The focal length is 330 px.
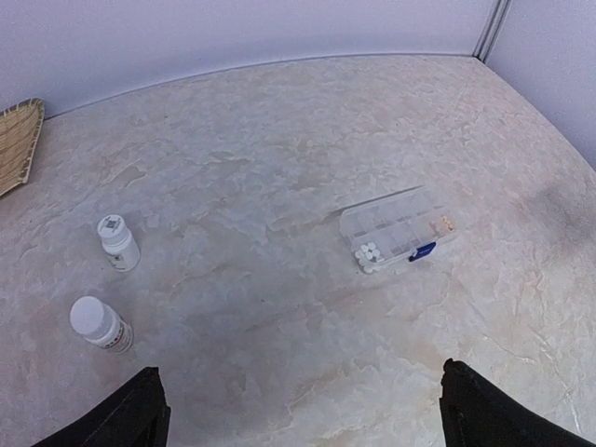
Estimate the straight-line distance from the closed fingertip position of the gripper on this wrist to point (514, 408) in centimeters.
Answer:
6.2

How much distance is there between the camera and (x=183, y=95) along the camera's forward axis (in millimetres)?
443

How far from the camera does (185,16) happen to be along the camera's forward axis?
41.8 cm

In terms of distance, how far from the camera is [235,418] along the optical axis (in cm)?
21.6

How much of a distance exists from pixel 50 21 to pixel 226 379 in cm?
52.4

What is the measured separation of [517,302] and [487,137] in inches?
11.23

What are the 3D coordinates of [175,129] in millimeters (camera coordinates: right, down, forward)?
(-160, -122, 395)

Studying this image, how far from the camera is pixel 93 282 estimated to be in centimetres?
26.6

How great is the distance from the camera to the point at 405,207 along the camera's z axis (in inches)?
13.53

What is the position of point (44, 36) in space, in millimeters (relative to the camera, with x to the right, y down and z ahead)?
(-379, -279, 329)

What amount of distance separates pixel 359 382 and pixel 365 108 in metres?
0.370

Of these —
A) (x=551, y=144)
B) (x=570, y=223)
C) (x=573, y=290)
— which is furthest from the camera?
(x=551, y=144)

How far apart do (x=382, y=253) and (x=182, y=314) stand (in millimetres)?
192

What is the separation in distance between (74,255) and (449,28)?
823 millimetres

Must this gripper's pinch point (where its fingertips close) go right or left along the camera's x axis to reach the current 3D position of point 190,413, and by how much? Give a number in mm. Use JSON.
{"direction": "left", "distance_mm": 84}

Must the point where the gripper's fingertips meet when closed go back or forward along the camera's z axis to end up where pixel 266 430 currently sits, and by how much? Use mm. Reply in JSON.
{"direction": "forward", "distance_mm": 119}

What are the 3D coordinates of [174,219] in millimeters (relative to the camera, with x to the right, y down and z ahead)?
(-125, -5, 316)

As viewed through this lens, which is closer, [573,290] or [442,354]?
[442,354]

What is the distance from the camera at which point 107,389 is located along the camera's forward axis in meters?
0.214

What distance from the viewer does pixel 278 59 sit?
54.9 centimetres

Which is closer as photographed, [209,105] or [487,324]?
[487,324]

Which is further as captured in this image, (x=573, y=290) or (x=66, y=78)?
(x=66, y=78)

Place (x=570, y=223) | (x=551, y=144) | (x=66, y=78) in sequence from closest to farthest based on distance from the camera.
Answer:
(x=570, y=223) < (x=66, y=78) < (x=551, y=144)

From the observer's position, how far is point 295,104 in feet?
1.455

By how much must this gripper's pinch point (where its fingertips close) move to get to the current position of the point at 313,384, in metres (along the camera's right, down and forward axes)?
(0.010, 0.075, 0.143)

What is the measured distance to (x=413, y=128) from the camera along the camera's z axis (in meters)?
0.439

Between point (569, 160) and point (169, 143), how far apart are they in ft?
2.215
